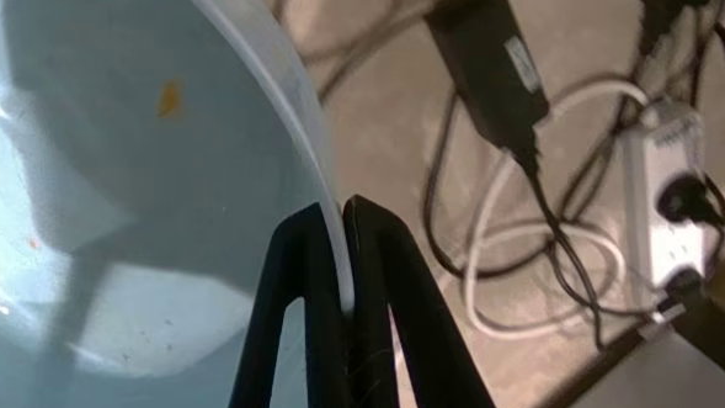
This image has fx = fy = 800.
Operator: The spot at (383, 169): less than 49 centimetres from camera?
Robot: Nope
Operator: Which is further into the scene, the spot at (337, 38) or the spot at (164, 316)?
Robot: The spot at (337, 38)
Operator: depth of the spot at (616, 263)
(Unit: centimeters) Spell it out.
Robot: Eighty centimetres
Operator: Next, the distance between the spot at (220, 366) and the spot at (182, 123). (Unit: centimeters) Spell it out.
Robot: Five centimetres
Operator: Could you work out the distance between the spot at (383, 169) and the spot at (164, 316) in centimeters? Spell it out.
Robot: Forty-six centimetres
